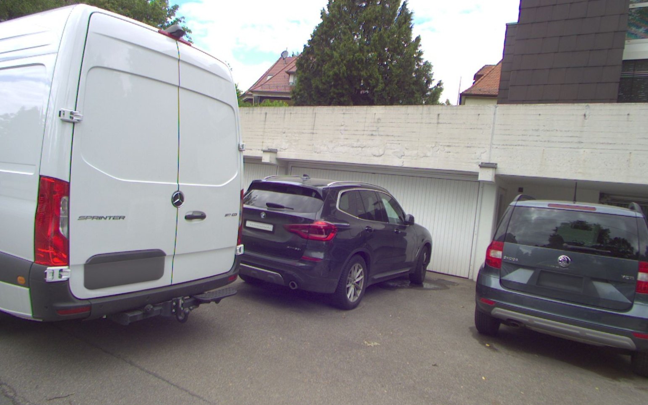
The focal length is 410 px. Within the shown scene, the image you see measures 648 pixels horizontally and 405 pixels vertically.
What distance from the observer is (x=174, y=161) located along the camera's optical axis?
3.41 meters

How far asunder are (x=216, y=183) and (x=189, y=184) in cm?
33

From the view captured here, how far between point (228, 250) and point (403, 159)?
587 centimetres

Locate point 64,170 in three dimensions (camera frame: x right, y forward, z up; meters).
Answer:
(-1.72, 2.73, 0.21)

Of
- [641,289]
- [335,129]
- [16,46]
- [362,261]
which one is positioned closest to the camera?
[16,46]

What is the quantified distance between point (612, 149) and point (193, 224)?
23.6 feet

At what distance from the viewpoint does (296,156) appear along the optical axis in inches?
415

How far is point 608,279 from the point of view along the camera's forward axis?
3.96 meters

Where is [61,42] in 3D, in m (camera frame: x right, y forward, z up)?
(-1.80, 2.82, 1.05)

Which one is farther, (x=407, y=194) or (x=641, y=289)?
(x=407, y=194)

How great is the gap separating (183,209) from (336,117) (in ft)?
22.9

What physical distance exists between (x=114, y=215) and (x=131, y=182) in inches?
10.2

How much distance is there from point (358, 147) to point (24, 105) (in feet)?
24.2

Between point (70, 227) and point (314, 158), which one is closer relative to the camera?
point (70, 227)

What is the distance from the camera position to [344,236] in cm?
512

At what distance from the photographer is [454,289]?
7701 mm

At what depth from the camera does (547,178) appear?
25.3 feet

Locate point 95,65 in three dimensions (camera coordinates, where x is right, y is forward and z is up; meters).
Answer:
(-1.59, 2.87, 0.92)

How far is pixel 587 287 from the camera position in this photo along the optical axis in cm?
406

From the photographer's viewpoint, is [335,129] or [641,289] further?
[335,129]

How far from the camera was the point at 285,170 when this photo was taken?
37.2ft

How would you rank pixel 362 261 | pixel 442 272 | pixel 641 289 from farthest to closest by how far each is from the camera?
pixel 442 272
pixel 362 261
pixel 641 289

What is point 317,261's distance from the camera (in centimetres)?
489
